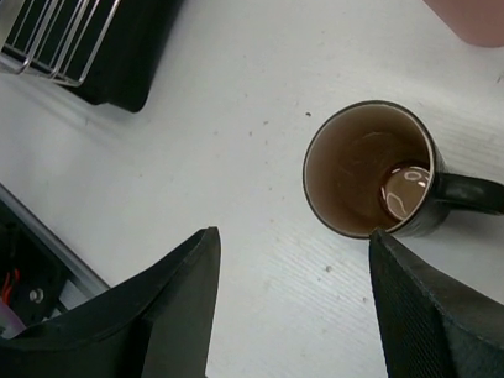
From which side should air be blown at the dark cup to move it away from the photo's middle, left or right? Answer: left
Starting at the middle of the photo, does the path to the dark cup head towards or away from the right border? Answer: towards
